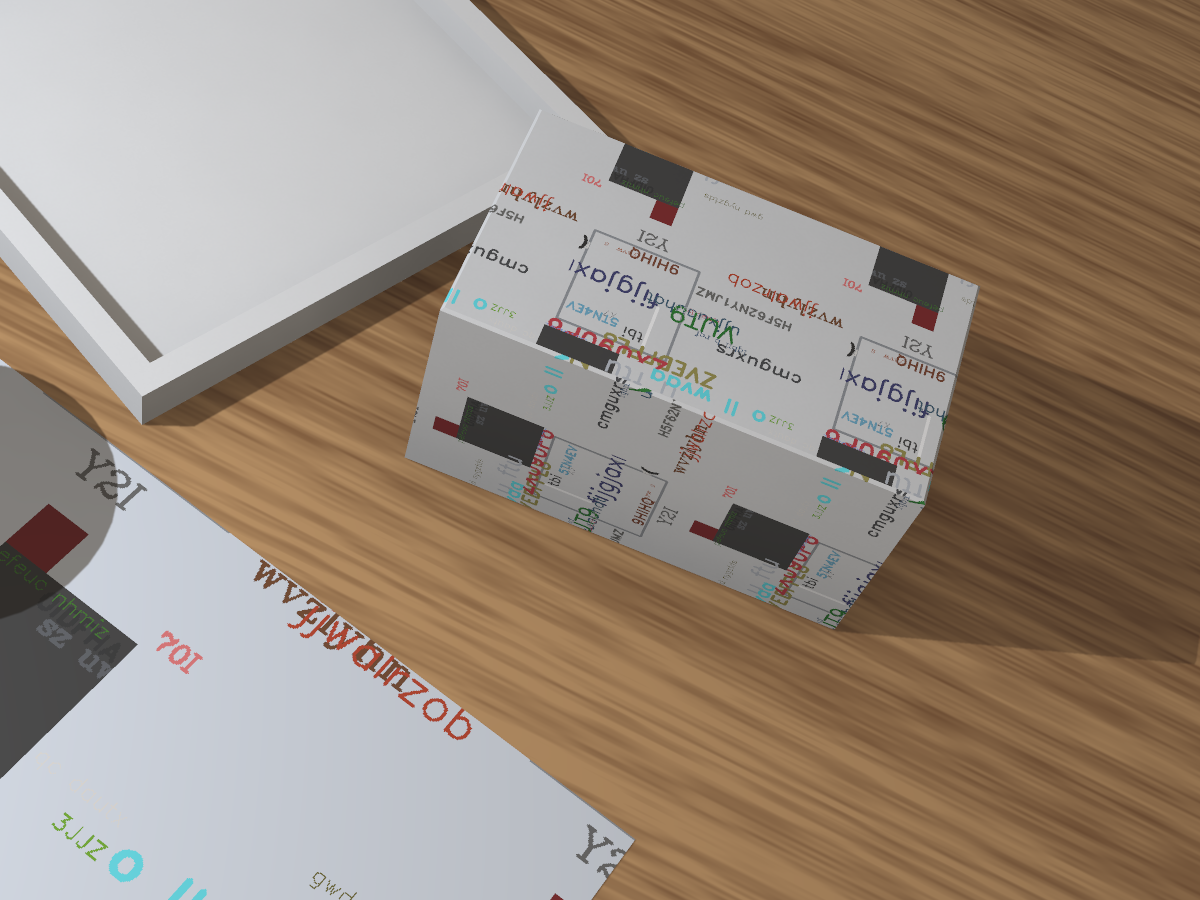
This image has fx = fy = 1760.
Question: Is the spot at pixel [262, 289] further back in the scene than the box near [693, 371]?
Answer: Yes.

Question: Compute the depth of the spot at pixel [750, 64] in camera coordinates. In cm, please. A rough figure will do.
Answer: 59

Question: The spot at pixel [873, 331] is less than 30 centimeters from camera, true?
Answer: No.

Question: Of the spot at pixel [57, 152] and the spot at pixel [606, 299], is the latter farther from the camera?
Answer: No.

